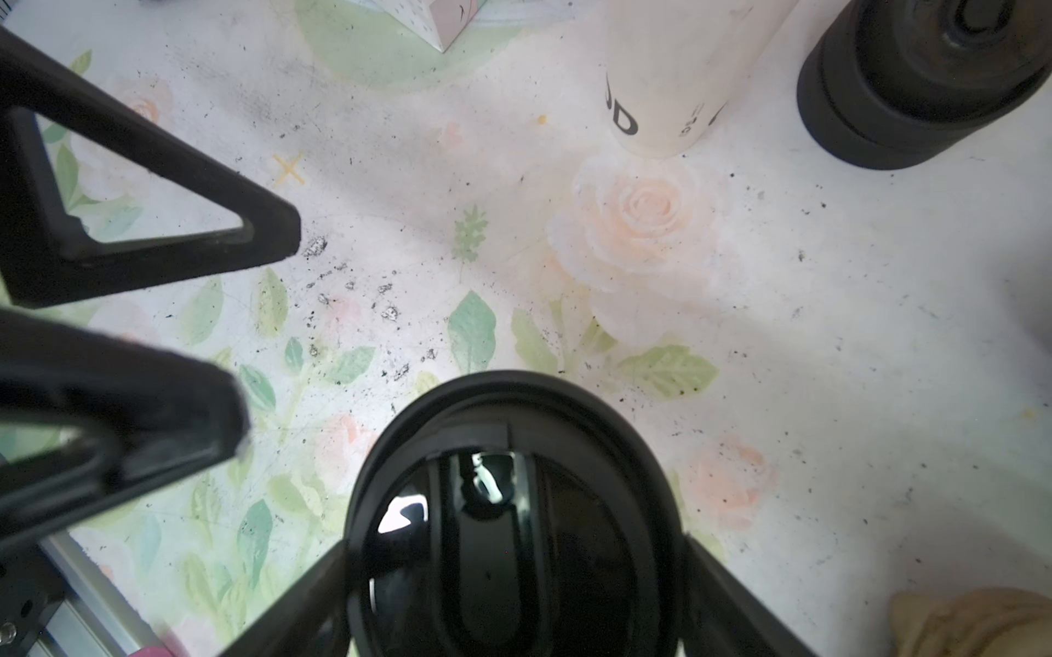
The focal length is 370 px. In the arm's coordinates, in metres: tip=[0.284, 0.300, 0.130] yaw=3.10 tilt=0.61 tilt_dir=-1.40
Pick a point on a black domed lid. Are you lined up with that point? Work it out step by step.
Black domed lid: pixel (513, 521)
Where the gripper would land if lowered vertically: (518, 553)
Offset right in the picture ≈ 0.001 m
Offset up in the picture ≈ 0.012 m
Picture right, in the arm's axes = (cos(yaw), sin(yaw)) = (cos(3.10), sin(3.10)) = (-0.999, 0.042)
Picture up, in the arm's axes = (-sin(yaw), cos(yaw)) = (-0.042, -0.999)
Move = offset right · picture right + offset up · picture up = 0.001 · (-0.999, 0.042) + 0.012 · (-0.042, -0.999) = (-0.002, -0.012) m
New position = tip + move = (0.284, 0.300) + (-0.002, -0.012) = (0.282, 0.288) m
Length of the move = √((-0.002)² + (-0.012)²) = 0.012 m
Lined up (within 0.02 m)? 0.012 < 0.02, so yes
